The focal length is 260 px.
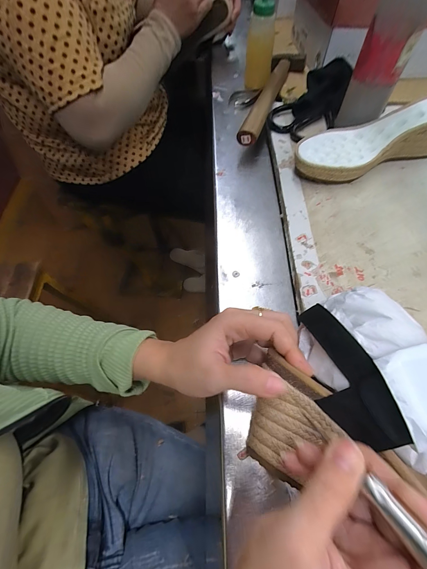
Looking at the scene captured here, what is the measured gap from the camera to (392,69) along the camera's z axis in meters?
0.338

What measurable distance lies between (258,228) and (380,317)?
0.700 feet

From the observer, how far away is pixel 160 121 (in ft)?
2.171

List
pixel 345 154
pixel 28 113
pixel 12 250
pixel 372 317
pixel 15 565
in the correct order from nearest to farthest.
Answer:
pixel 372 317 < pixel 15 565 < pixel 345 154 < pixel 28 113 < pixel 12 250

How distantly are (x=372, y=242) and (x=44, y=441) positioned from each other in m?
0.440

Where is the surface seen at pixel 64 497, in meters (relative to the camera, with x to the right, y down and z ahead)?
(-0.148, 0.214, 0.246)

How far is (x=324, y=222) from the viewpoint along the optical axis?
1.065ft

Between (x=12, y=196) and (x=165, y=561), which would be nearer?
(x=165, y=561)

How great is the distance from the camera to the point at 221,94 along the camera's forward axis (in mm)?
534

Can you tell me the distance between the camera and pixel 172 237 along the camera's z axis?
127.6 centimetres

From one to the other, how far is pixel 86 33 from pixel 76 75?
0.221ft

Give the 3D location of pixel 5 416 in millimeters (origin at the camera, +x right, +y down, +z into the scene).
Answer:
(-143, 92, 177)

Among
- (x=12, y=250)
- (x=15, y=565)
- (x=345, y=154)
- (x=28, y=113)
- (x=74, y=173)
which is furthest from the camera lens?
(x=12, y=250)

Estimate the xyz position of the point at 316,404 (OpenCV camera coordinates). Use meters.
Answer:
(0.072, 0.085, 0.173)

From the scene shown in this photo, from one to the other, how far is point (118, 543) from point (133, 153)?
684mm

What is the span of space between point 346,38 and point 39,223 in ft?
5.052

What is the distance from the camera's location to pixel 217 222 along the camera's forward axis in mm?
360

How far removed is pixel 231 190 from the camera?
39.6 centimetres

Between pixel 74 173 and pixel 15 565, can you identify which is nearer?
pixel 15 565

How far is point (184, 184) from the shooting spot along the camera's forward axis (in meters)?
0.670

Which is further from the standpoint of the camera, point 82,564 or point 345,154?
point 345,154

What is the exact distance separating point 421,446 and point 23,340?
1.059 feet

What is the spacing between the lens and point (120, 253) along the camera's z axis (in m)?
1.264
